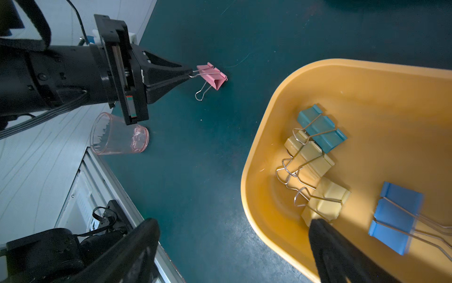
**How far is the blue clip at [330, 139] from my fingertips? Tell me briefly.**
14.8 centimetres.

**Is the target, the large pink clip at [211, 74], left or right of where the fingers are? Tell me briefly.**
left

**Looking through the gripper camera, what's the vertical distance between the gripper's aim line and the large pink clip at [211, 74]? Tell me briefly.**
About 5.9 centimetres up.

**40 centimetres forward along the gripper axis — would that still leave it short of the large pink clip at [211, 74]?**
no

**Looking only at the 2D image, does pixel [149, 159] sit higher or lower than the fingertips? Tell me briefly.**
Pixel [149, 159] is higher in the 2D image.

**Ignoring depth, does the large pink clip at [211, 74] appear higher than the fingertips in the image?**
Yes.

